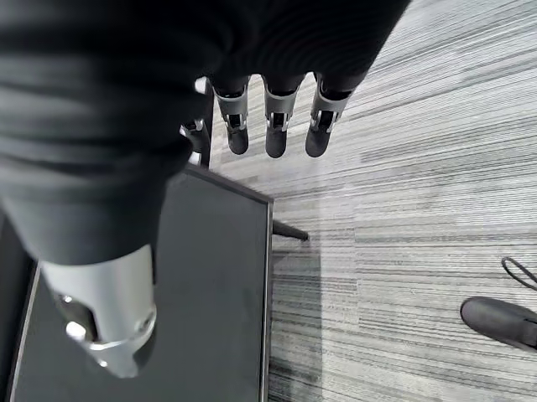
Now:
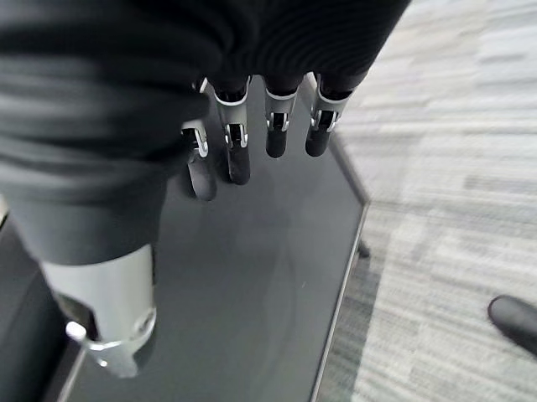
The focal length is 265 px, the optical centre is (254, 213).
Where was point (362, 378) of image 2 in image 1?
[326, 338]
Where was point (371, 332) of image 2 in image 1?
[324, 298]
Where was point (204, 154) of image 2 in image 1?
hidden
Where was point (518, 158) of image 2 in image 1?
[393, 128]
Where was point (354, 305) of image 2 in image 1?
[307, 280]
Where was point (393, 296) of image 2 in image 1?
[332, 264]
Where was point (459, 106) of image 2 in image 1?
hidden
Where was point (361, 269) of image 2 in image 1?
[305, 249]
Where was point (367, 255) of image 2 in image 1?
[306, 237]
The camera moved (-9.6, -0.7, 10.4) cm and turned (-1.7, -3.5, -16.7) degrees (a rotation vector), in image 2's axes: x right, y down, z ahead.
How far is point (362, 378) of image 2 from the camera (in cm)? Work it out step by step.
In image 1: (326, 338)
Lens distortion: small
Without the rotation = (326, 338) rotated by (1.7, 3.5, 16.7) degrees = (304, 348)
Shift in x = 304 - 362 = -58 px
Pixels from centre = 304 - 254 = 50 px
Depth = (focal length * move right - pixels from centre * move ahead) / shift = (265 * (-9.6) - 50 * 10.4) / (-58) = (-2544 - 520) / (-58) = -3064 / (-58) = 52.8 cm
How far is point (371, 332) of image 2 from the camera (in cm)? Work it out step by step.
In image 1: (324, 298)
Lens distortion: small
Without the rotation = (324, 298) rotated by (1.7, 3.5, 16.7) degrees = (314, 310)
Shift in x = 314 - 371 = -57 px
Pixels from centre = 314 - 254 = 60 px
Depth = (focal length * move right - pixels from centre * move ahead) / shift = (265 * (-9.6) - 60 * 10.4) / (-57) = (-2544 - 624) / (-57) = -3168 / (-57) = 55.6 cm
